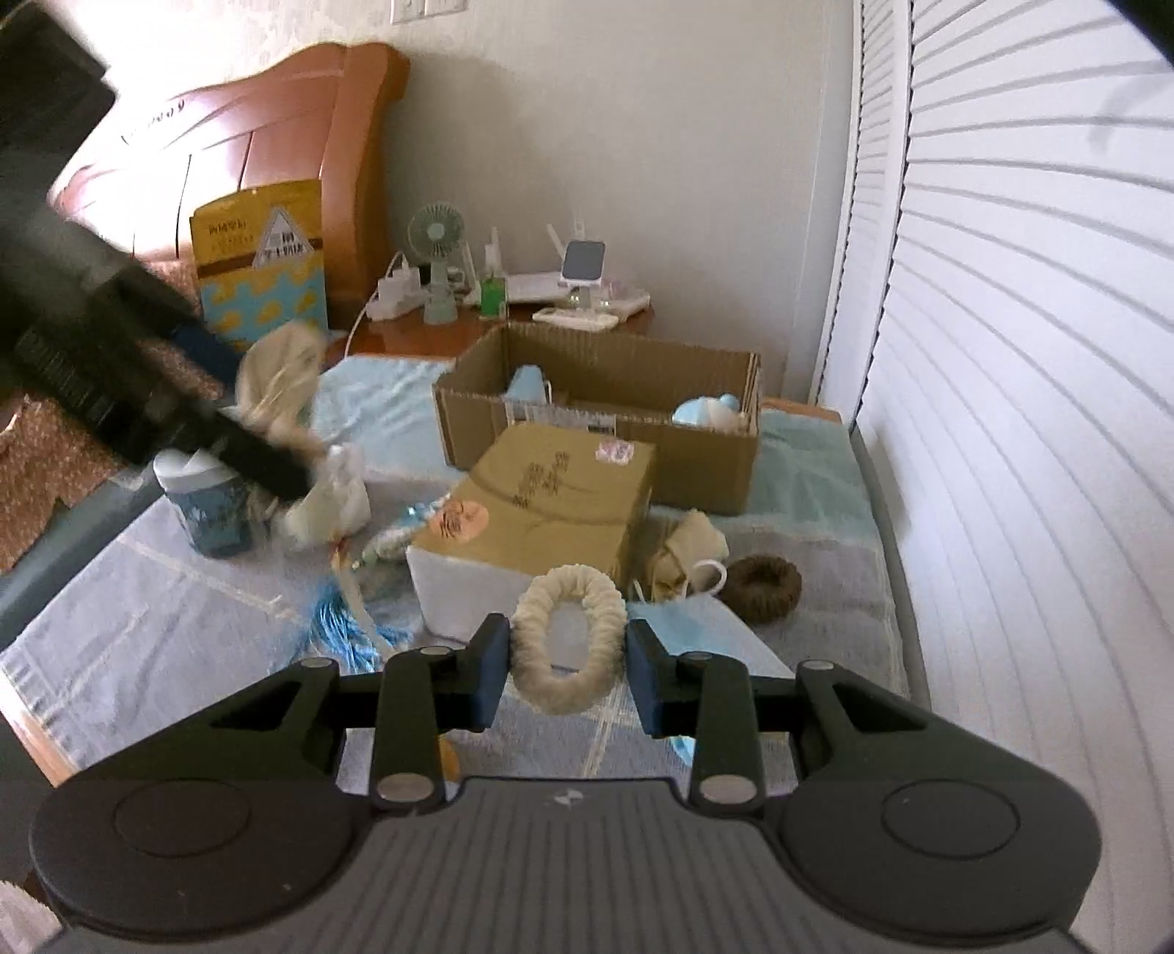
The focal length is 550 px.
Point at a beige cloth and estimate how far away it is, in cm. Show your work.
Location: (695, 541)
Edge pixels: (649, 581), (715, 528)
Span in the image = √((715 − 649)² + (581 − 528)²) = 85 px
Actual span ≈ 4.7 cm
Depth = focal length × actual span ÷ span in the image = 550 × 4.7 ÷ 85 = 30.4 cm
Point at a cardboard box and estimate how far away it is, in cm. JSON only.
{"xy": [621, 385], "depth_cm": 46.6}
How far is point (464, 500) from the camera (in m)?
0.275
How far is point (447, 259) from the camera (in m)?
0.847
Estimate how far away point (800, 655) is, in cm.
25.6
